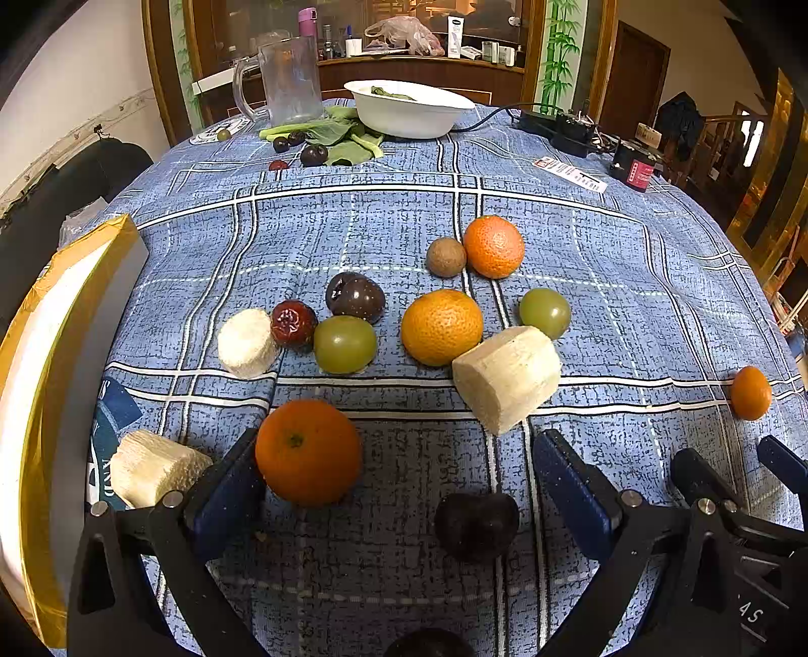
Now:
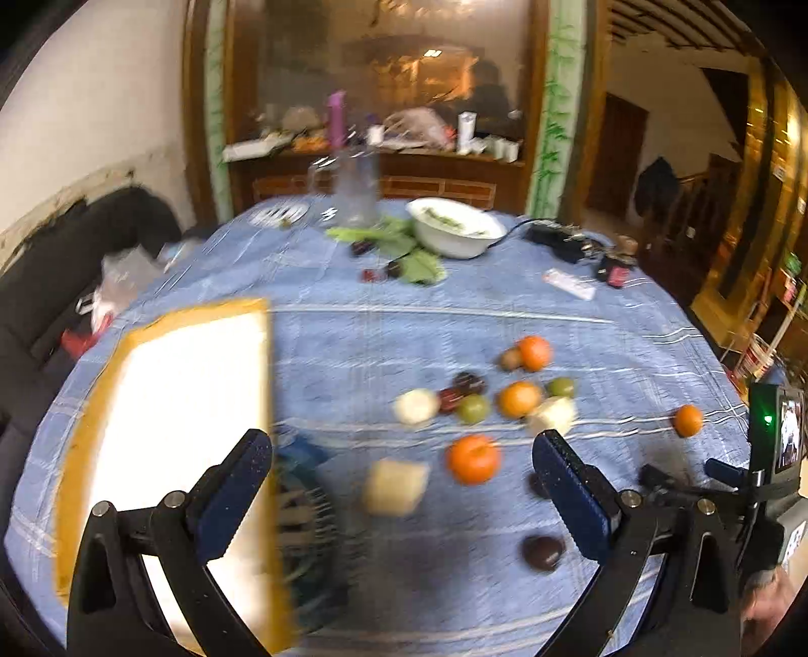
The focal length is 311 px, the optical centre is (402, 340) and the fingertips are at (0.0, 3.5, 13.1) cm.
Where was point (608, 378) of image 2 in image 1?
[630, 302]
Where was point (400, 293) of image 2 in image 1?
[307, 175]
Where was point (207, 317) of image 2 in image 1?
[89, 248]
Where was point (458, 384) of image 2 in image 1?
[329, 296]
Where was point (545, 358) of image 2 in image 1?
[512, 255]
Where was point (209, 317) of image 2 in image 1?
[90, 248]
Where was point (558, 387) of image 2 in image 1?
[536, 311]
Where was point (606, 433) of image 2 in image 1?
[624, 407]
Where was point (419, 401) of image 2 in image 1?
[247, 328]
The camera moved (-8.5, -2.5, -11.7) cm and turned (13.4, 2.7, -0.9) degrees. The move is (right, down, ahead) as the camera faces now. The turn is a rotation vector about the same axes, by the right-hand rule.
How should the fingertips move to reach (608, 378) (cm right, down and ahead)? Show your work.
Match in image 1: (630, 302)
Lens distortion: too large to triangulate
Depth: about 28.2 cm
Right of the camera: about 22.3 cm
Down from the camera: about 4.1 cm
Offset = (right, down, depth) - fingertips = (22.3, 4.1, 28.2) - (0.0, 3.5, 13.1) = (22.3, 0.6, 15.1) cm
Between the fingers? no
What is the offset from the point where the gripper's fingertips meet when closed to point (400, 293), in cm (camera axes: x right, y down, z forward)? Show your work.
Match in image 1: (307, 175)
Lens distortion: too large to triangulate
Depth: about 35.7 cm
Right of the camera = (x - centre x) * depth / focal length = (400 - 402) * 35.7 / 311 = -0.2 cm
Down from the camera = (y - centre y) * depth / focal length = (293 - 340) * 35.7 / 311 = -5.4 cm
Offset = (right, down, depth) - fingertips = (-0.2, -5.4, 35.7) - (0.0, 3.5, 13.1) = (-0.2, -8.9, 22.6) cm
Between the fingers? no
